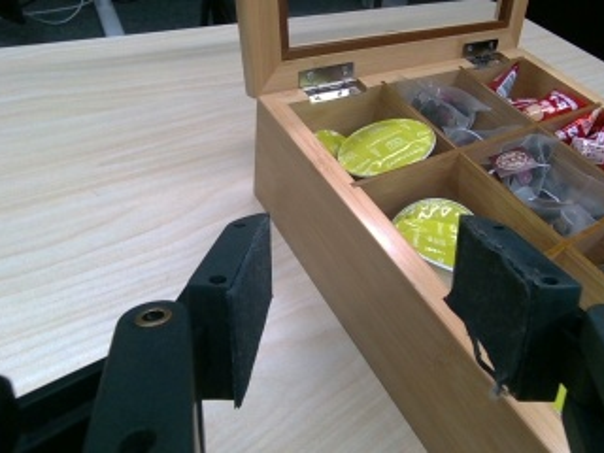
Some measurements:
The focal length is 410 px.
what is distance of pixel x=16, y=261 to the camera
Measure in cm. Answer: Approximately 22.8 cm.
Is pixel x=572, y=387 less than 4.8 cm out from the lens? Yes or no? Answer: No
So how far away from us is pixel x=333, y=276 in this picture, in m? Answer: 0.211 m, roughly.
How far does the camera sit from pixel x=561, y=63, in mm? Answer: Approximately 479 mm.
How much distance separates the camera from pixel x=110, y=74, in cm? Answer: I'd say 35.5 cm.
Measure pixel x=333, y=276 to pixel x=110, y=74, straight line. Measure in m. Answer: ~0.275 m
